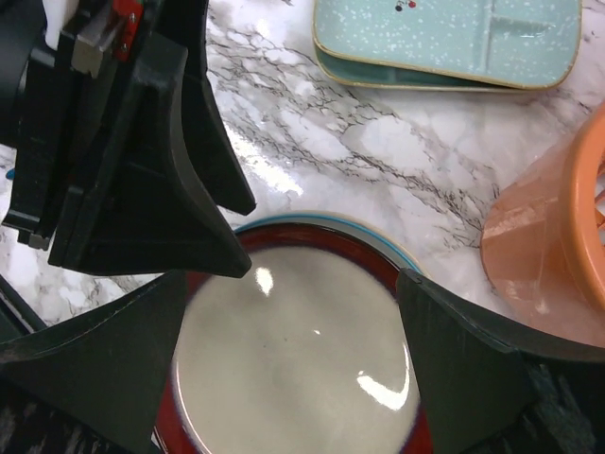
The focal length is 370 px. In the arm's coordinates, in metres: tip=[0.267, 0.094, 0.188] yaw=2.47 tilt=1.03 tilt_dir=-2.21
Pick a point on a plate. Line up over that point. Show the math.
Plate: pixel (511, 43)
Going straight down, the gripper lands at: (306, 282)
Error right in the picture ≈ 0.177 m
Error up in the picture ≈ 0.200 m
Picture right, in the arm's axes = (cos(yaw), sin(yaw)) = (cos(2.47), sin(2.47)) = (-0.783, 0.622)
Picture up, in the arm's axes = (-sin(yaw), cos(yaw)) = (-0.622, -0.783)
Move = error right · picture right + error up · picture up = 0.177 · (-0.783, 0.622) + 0.200 · (-0.622, -0.783) = (-0.263, -0.047) m
Goal = tip + move = (0.267, 0.094) + (-0.263, -0.047) = (0.004, 0.047) m
Length of the move = √((-0.263)² + (-0.047)²) = 0.267 m
Lined up already (within 0.02 m)? 0.267 ≥ 0.02, so no
